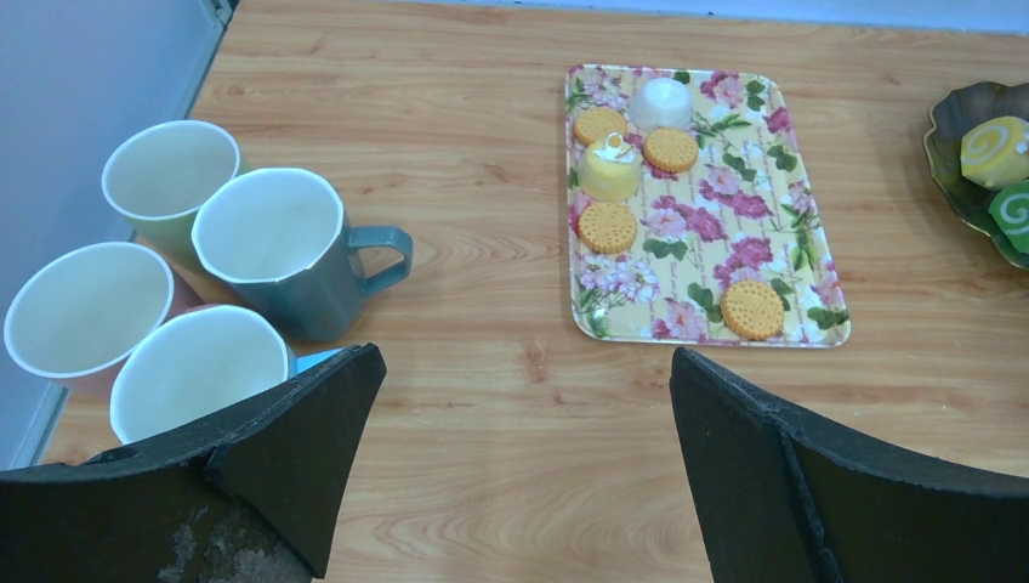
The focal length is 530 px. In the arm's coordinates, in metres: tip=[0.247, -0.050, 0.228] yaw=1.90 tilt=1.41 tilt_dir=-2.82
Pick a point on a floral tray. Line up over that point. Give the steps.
Floral tray: pixel (731, 224)
Spot straight below the gripper: (510, 492)
Offset right in the picture ~ 0.184 m
Offset up in the picture ~ 0.217 m
Picture right, in the arm's axes = (cos(yaw), sin(yaw)) = (cos(1.90), sin(1.90)) = (-0.323, 0.946)
Picture up, in the arm's axes = (-sin(yaw), cos(yaw)) = (-0.946, -0.323)
Move = offset right * picture right + offset up * picture up = 0.184 * (-0.323, 0.946) + 0.217 * (-0.946, -0.323) = (-0.265, 0.104) m
Target = tip + move = (0.247, -0.050) + (-0.265, 0.104) = (-0.018, 0.054) m
Distance to move = sqrt((-0.265)**2 + 0.104**2) = 0.285 m
Lined up already (within 0.02 m)? 0.285 >= 0.02, so no
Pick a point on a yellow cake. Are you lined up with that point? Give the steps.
Yellow cake: pixel (612, 160)
Spot straight below the gripper: (510, 492)
Offset right in the picture ~ 0.079 m
Offset up in the picture ~ 0.254 m
Picture right, in the arm's axes = (cos(yaw), sin(yaw)) = (cos(1.90), sin(1.90)) = (-0.323, 0.946)
Picture up, in the arm's axes = (-sin(yaw), cos(yaw)) = (-0.946, -0.323)
Move = offset right * picture right + offset up * picture up = 0.079 * (-0.323, 0.946) + 0.254 * (-0.946, -0.323) = (-0.266, -0.007) m
Target = tip + move = (0.247, -0.050) + (-0.266, -0.007) = (-0.019, -0.057) m
Distance to move = sqrt((-0.266)**2 + (-0.007)**2) = 0.266 m
Lined up (within 0.02 m)? 0.266 >= 0.02, so no
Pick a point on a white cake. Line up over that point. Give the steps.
White cake: pixel (659, 106)
Spot straight below the gripper: (510, 492)
Offset right in the picture ~ 0.129 m
Offset up in the picture ~ 0.328 m
Picture right, in the arm's axes = (cos(yaw), sin(yaw)) = (cos(1.90), sin(1.90)) = (-0.323, 0.946)
Picture up, in the arm's axes = (-sin(yaw), cos(yaw)) = (-0.946, -0.323)
Move = offset right * picture right + offset up * picture up = 0.129 * (-0.323, 0.946) + 0.328 * (-0.946, -0.323) = (-0.352, 0.016) m
Target = tip + move = (0.247, -0.050) + (-0.352, 0.016) = (-0.105, -0.034) m
Distance to move = sqrt((-0.352)**2 + 0.016**2) = 0.352 m
Lined up already (within 0.02 m)? 0.352 >= 0.02, so no
